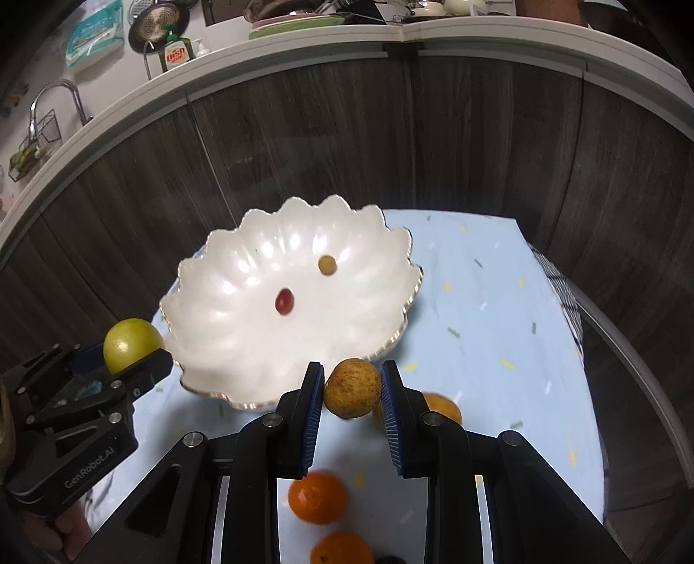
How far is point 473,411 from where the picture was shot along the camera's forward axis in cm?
20.1

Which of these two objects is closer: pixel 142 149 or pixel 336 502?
pixel 336 502

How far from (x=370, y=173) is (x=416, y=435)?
587mm

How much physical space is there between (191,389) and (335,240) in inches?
9.65

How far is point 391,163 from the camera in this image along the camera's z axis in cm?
56.3

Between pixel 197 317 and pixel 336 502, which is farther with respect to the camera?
pixel 197 317

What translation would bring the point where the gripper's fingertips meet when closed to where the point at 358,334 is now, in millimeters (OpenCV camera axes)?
(6, -1, 135)

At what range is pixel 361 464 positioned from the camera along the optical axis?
7.45 inches

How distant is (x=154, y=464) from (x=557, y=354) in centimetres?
44.2

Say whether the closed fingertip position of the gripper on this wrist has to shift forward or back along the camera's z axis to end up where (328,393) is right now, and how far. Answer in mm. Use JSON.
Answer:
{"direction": "back", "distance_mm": 24}

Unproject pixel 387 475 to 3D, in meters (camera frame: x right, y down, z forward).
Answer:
(0.030, 0.142, 0.180)

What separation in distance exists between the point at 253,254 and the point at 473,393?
316mm

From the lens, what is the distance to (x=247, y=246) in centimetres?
34.5

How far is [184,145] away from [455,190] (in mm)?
539

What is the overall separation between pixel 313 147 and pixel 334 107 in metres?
0.092

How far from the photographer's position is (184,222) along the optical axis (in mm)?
441

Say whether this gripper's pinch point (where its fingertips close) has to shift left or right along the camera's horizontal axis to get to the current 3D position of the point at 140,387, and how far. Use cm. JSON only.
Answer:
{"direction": "left", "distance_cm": 11.5}

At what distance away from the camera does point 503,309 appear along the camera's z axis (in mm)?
261

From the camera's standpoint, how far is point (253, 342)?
0.277m

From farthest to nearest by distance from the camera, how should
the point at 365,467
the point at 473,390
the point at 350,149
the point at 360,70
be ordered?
the point at 350,149
the point at 360,70
the point at 473,390
the point at 365,467

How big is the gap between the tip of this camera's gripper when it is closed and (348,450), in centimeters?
11.5

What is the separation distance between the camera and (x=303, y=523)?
0.513 feet

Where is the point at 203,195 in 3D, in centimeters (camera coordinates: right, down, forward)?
(-28.0, -19.8, 42.7)

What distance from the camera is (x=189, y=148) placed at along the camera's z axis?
35.5 cm

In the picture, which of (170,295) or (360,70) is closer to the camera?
(170,295)

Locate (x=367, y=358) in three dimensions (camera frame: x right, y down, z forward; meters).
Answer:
(0.012, 0.044, 0.196)

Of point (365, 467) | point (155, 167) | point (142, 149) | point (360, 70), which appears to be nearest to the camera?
point (365, 467)
